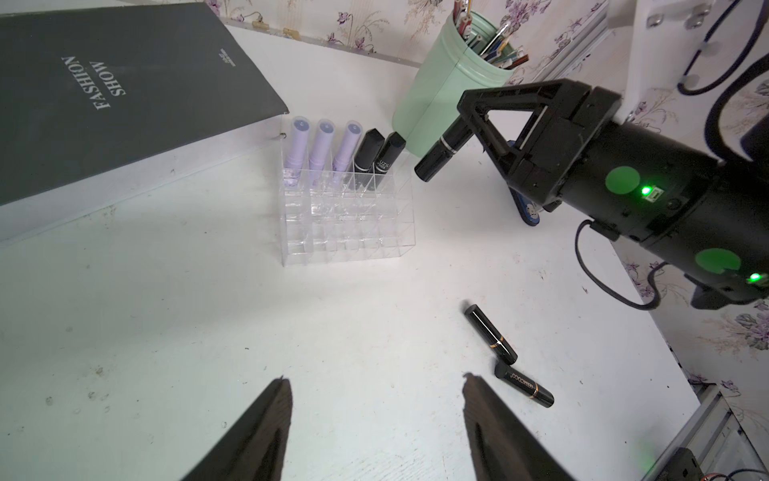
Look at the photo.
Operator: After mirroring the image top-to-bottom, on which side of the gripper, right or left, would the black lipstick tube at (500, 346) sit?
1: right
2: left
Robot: 1
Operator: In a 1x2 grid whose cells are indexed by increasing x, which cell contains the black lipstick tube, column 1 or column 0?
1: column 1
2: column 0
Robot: 1
